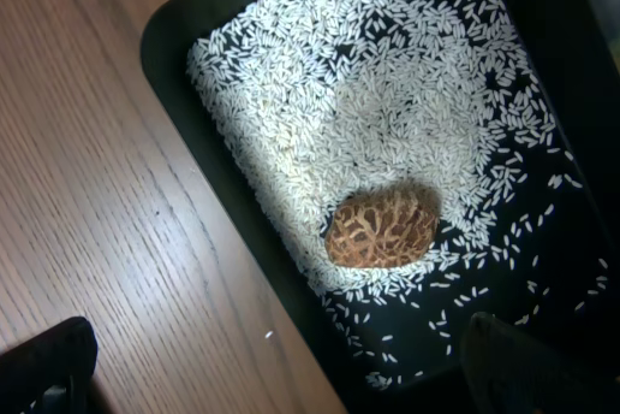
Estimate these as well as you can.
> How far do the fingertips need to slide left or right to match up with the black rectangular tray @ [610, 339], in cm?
right 19.2 cm
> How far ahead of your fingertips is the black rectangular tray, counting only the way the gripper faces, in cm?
9.4 cm
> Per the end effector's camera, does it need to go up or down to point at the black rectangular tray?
down
